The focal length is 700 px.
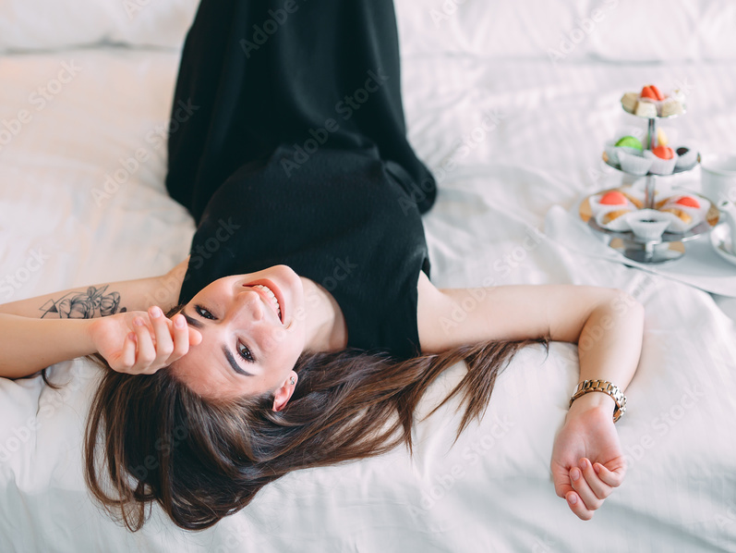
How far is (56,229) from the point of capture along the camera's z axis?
1.38 meters

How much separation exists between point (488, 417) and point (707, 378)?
33cm

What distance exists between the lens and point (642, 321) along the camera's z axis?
1.12 meters

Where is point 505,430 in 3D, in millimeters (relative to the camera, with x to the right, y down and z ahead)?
(196, 219, 989)

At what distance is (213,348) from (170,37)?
126cm

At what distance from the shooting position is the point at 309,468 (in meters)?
0.97

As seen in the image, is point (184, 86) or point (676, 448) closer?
point (676, 448)

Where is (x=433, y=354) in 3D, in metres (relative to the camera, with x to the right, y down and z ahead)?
(0.11, 0.13, 1.12)

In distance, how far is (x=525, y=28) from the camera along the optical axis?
6.19 feet

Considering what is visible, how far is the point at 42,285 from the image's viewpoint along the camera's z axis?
1238mm

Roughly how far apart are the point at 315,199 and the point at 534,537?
26.6 inches

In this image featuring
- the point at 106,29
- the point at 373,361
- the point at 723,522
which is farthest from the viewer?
the point at 106,29

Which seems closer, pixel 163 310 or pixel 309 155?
pixel 163 310

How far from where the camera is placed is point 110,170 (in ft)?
5.12

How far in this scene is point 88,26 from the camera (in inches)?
74.2

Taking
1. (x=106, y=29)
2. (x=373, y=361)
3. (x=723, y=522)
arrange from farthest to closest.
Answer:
1. (x=106, y=29)
2. (x=373, y=361)
3. (x=723, y=522)

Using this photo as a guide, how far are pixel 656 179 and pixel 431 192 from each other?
0.47 metres

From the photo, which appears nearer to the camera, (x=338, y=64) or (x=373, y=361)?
(x=373, y=361)

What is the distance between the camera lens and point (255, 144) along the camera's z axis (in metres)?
1.49

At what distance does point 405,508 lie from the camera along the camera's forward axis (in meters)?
0.96

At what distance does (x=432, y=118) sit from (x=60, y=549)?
118 centimetres

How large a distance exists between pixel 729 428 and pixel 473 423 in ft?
1.16

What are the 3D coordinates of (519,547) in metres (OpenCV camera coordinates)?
(0.22, 0.38, 0.99)
